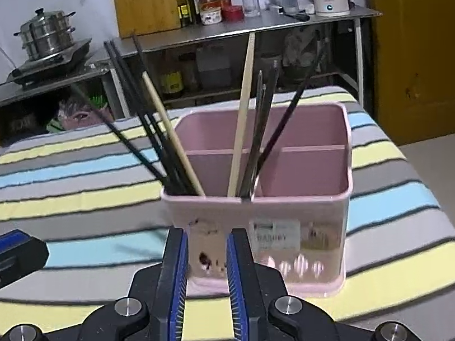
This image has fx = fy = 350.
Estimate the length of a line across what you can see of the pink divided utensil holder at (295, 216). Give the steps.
Real size ≈ 13.6 cm
Edge pixels: (166, 204), (349, 199)
Size in pixels = √((349 − 166)² + (204 − 199)²) = 183 px
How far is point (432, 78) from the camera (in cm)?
141.1
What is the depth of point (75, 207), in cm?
46.9
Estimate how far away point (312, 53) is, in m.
1.55
